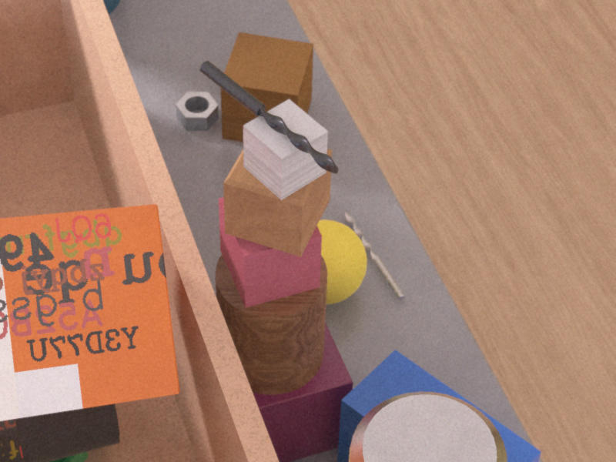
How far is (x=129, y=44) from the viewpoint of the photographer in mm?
827

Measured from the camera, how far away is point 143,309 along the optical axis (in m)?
0.532

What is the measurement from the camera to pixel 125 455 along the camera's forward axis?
64.6 centimetres

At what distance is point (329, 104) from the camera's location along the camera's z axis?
79.8 cm

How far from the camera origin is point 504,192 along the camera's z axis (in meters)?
1.744

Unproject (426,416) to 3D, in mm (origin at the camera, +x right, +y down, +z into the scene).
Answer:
(40, 63, 505)

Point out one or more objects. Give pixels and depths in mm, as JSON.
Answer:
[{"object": "cube", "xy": [280, 153], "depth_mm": 518}]

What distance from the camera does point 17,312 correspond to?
0.513 m

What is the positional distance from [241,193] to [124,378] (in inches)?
3.09

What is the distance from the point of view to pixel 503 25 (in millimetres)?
1942

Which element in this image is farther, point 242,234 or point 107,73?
point 107,73

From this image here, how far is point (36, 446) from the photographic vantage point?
0.599 metres

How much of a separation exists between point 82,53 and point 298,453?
21.6cm

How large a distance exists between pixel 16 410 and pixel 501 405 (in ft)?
0.814

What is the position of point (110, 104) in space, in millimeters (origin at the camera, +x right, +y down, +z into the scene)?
(-86, -55, 645)

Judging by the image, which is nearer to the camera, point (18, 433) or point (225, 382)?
point (225, 382)

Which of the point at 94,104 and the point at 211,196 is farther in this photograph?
the point at 211,196

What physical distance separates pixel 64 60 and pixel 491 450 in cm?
36.8
